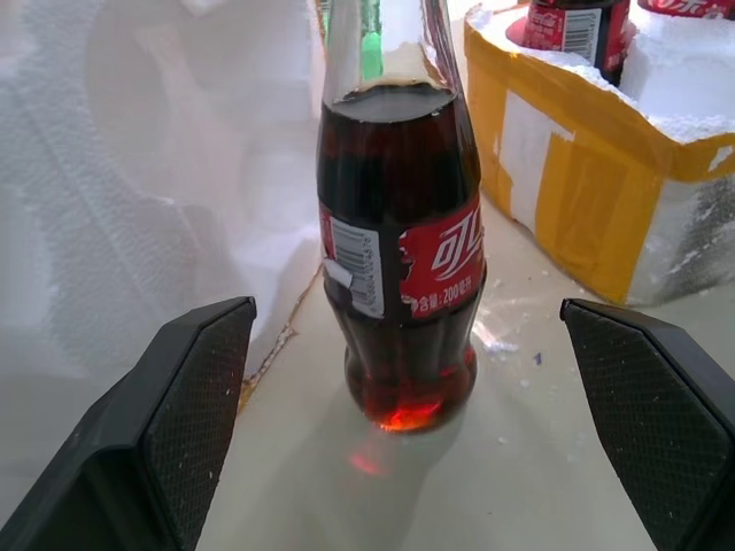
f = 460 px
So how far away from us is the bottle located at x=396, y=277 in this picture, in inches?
About 5.4 inches.
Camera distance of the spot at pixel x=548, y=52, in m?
Approximately 0.227 metres.
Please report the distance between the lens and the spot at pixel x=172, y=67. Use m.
Roughly 0.154 metres from the viewpoint.
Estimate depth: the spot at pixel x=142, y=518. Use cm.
I'd estimate 6.0 centimetres.
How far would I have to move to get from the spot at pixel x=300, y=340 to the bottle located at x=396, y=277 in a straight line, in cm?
Estimated: 11.7 centimetres.
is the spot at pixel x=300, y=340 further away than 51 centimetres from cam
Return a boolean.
False
